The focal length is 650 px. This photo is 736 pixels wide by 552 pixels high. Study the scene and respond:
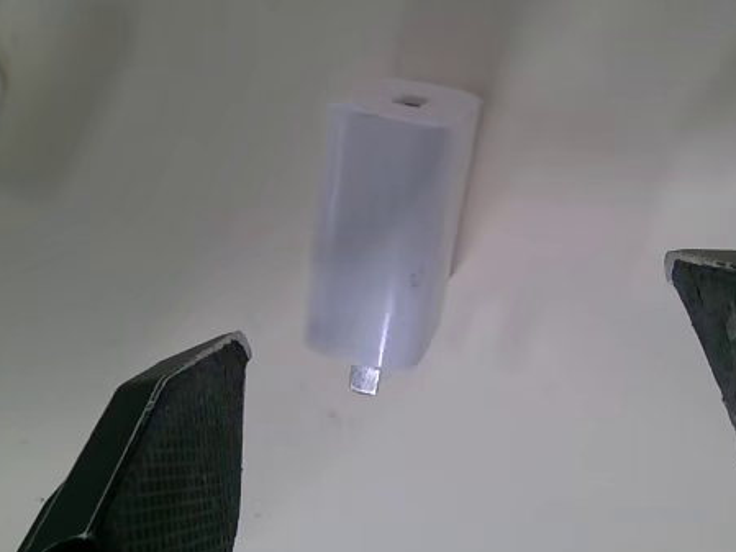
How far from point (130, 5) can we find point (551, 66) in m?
0.084

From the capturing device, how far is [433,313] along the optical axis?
122 mm

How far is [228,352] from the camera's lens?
0.323 feet

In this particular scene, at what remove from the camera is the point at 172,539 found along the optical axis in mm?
74

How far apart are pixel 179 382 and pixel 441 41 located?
0.077m

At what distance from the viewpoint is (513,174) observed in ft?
0.401

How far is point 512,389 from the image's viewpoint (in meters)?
0.137

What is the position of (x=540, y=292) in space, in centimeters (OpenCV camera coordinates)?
(3.5, 0.3, 12.8)

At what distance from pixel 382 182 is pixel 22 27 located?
93mm

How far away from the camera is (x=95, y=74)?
0.141m

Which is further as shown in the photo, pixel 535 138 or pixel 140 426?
pixel 535 138

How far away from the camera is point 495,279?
130mm

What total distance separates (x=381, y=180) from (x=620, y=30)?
50 mm

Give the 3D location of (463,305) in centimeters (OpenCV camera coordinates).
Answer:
(2.0, 0.6, 13.3)

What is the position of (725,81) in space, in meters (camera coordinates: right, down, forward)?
(0.061, -0.033, 0.108)

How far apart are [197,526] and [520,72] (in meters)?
0.091

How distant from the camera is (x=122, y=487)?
0.066 meters

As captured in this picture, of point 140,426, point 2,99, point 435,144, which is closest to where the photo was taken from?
point 140,426

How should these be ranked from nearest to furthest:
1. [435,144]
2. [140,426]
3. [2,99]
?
[140,426], [435,144], [2,99]

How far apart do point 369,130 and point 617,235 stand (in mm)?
53

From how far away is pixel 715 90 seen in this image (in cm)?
10.8

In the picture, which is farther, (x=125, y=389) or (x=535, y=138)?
(x=535, y=138)

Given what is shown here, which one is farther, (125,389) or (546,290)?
(546,290)
